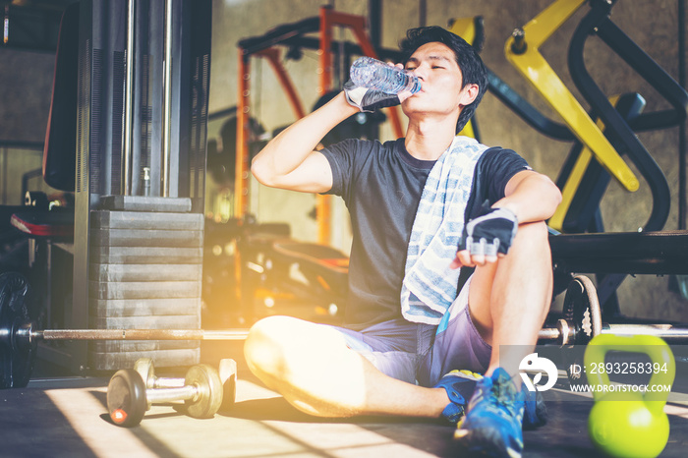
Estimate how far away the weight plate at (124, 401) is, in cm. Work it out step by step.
Edge pixels: (126, 369), (126, 427)
Real size ≈ 12.9 cm
Size in pixels = 427 − 369 = 58 px
Focal length ≈ 710 px
Distance = focal length × real size ÷ size in pixels = 710 × 12.9 ÷ 58 = 157.9 cm
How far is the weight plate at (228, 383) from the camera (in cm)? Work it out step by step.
Edge pixels: (227, 358), (227, 408)
Real size ≈ 12.7 cm
Size in pixels = 408 − 358 = 50 px
Distance = focal length × real size ÷ size in pixels = 710 × 12.7 ÷ 50 = 180.3 cm
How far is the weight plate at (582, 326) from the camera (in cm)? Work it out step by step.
Edge pixels: (583, 275), (581, 391)
Real size ≈ 35.6 cm
Size in pixels = √((583 − 581)² + (391 − 275)²) = 116 px
Distance = focal length × real size ÷ size in pixels = 710 × 35.6 ÷ 116 = 217.9 cm
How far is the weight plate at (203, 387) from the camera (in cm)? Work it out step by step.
Edge pixels: (204, 364), (204, 418)
Real size ≈ 13.2 cm
Size in pixels = 418 − 364 = 54 px
Distance = focal length × real size ÷ size in pixels = 710 × 13.2 ÷ 54 = 173.6 cm
